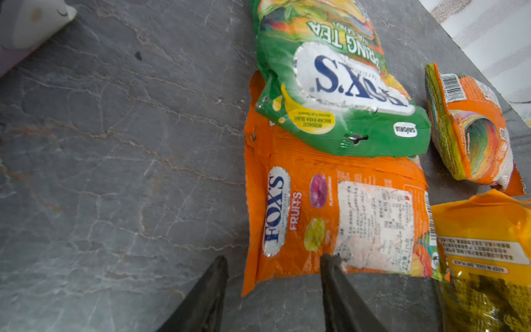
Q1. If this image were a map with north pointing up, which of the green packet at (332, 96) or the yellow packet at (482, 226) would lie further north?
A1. The green packet.

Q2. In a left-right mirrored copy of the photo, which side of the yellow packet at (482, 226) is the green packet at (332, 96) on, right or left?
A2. Right.

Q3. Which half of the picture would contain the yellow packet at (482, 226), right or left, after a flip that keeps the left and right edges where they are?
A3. Right.

